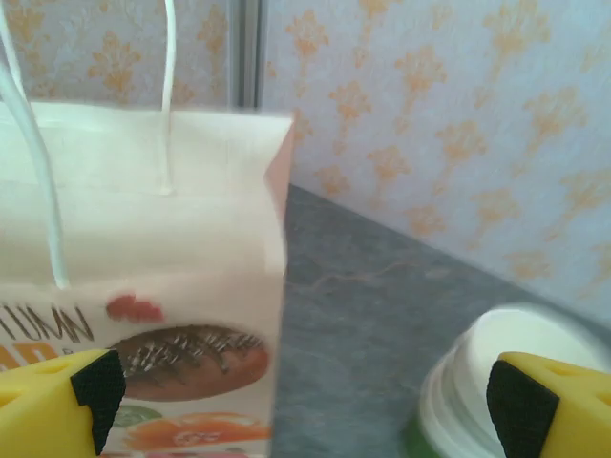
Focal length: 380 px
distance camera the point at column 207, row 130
20.0 cm
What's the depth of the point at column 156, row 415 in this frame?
19.8 cm
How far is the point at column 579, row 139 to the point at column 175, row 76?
43.4 cm
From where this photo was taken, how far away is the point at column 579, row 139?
37.7 cm
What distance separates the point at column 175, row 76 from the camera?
42.0 cm
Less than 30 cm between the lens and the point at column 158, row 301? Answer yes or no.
Yes
